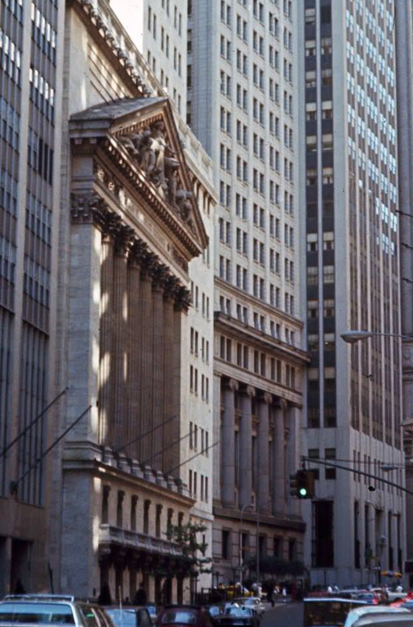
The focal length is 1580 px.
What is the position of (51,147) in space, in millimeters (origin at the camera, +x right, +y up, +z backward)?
(-7590, 8110, -76663)

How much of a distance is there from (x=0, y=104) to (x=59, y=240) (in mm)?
11559

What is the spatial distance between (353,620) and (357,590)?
31.7 m

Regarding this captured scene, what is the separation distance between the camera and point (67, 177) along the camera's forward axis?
7895 centimetres

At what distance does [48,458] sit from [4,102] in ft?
57.7

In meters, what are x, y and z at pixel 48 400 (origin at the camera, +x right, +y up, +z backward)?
(-7.50, -4.09, -75.28)

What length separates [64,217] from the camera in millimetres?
78611

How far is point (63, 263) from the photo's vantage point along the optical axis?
78188 millimetres

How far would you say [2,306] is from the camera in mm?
67978

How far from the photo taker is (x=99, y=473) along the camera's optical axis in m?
78.7

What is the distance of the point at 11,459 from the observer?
69.1m

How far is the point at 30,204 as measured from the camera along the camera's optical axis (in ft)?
239

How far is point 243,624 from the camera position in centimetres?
7017

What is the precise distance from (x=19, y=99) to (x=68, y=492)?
19661 millimetres

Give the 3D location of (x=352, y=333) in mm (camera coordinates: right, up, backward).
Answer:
(4353, -572, -47690)

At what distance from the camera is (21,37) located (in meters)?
71.2

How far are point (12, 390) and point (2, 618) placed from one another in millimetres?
42220
